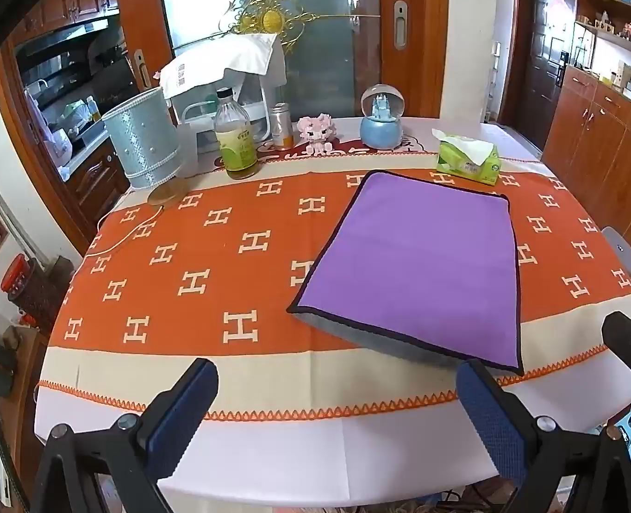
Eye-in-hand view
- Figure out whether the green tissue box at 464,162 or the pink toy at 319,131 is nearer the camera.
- the green tissue box
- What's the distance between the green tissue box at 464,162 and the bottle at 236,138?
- 45.0 centimeters
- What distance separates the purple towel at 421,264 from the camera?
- 37.7 centimeters
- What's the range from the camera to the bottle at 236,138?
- 51.1 centimeters
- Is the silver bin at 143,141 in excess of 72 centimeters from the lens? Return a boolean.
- false
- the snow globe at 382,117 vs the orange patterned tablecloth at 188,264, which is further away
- the snow globe
